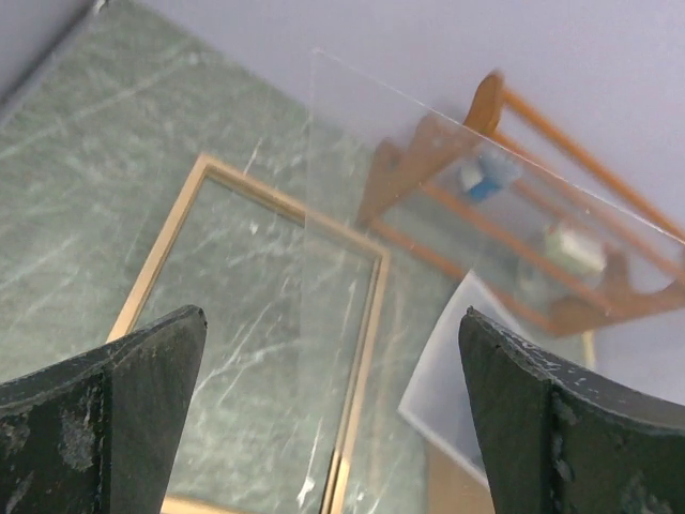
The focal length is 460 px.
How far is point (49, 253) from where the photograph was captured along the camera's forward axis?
53.1 cm

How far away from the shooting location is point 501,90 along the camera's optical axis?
22.34 inches

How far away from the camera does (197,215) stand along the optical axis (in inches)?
25.15

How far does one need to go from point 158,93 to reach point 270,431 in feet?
1.639

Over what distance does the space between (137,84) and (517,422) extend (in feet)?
2.343

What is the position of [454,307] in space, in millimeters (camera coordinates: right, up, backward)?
(201, -91, -826)

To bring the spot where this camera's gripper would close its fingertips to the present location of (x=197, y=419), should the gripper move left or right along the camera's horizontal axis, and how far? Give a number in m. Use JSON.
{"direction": "left", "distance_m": 0.168}

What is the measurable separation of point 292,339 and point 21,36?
49.2 centimetres

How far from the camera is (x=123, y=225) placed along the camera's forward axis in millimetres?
585

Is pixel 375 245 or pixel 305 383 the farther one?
pixel 375 245

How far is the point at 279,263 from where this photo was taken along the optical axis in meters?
0.679

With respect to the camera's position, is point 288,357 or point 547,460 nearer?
point 547,460

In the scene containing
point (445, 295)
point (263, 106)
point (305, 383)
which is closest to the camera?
point (305, 383)

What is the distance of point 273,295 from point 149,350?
552mm

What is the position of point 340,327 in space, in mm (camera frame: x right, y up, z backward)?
(-2, -105, -694)

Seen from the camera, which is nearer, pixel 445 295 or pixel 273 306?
pixel 273 306

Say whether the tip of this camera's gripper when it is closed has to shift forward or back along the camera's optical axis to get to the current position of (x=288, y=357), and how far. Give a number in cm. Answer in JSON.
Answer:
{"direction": "forward", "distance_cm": 48.5}

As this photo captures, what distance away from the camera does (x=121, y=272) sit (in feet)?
1.847

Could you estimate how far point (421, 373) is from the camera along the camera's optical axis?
738 mm

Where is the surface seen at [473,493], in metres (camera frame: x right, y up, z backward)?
(0.203, -0.365, -0.706)

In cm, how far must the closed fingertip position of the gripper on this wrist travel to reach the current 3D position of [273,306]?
51.2

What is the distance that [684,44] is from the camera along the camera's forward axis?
0.592m

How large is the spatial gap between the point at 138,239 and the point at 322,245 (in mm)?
268

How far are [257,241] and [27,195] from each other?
0.929 ft

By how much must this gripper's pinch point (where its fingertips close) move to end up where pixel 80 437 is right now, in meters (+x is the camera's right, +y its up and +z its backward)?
(-0.042, -0.013, 0.069)

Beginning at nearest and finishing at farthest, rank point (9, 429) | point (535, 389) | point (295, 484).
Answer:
point (9, 429) → point (535, 389) → point (295, 484)

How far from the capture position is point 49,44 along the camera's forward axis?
611 millimetres
